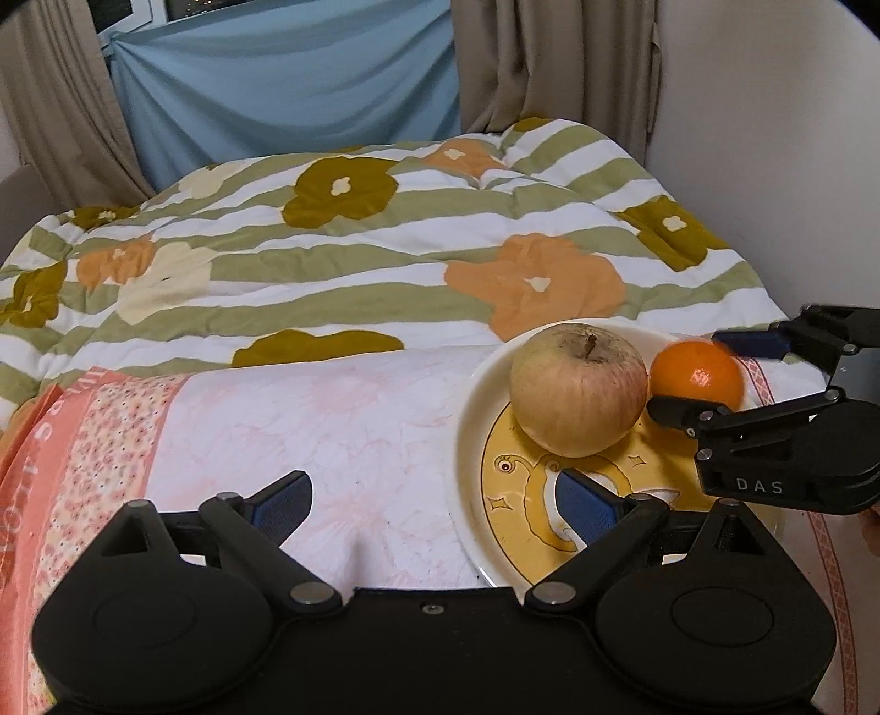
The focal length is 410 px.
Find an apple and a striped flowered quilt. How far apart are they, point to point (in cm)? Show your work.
Apple: pixel (578, 388), depth ≈ 18.3 cm
Striped flowered quilt: pixel (357, 248), depth ≈ 67.6 cm
Gap across the image ≈ 30.7 cm
Depth gap = 67.6 - 18.3 = 49.3 cm
Straight-line distance = √(gap across the image² + depth gap²) = √(30.7² + 49.3²) = 58.1 cm
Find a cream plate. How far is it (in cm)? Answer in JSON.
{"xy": [473, 418], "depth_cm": 22.1}
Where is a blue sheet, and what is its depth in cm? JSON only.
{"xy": [286, 82], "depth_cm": 99.4}
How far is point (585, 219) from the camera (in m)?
0.666
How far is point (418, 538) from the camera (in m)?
0.204
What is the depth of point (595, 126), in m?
1.052
